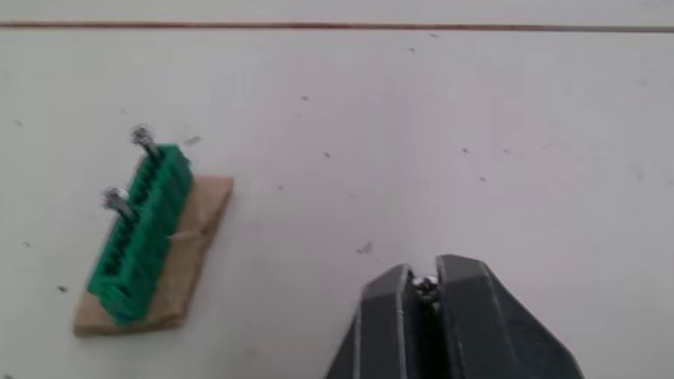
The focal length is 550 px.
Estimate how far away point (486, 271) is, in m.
0.085
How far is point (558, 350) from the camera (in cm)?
7.1
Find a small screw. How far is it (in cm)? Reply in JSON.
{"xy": [113, 197], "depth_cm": 11.6}
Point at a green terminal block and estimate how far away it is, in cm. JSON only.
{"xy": [132, 258], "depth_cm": 11.4}
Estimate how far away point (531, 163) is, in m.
0.147
